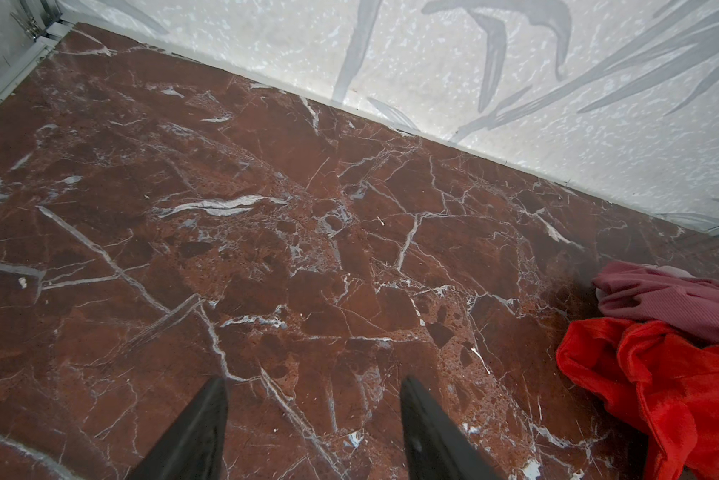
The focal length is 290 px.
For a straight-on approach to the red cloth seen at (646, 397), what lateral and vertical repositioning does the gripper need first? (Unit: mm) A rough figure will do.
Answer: right: 317, down: 168
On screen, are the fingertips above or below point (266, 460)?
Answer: Above.
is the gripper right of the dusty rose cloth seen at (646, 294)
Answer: No.
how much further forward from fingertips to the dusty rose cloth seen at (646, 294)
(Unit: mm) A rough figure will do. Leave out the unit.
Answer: 183
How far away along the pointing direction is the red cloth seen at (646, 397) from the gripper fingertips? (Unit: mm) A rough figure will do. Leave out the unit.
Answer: 112
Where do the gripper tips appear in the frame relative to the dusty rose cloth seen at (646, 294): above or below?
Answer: Below.
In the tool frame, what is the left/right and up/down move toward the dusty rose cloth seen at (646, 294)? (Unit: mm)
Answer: right: 361, down: 109
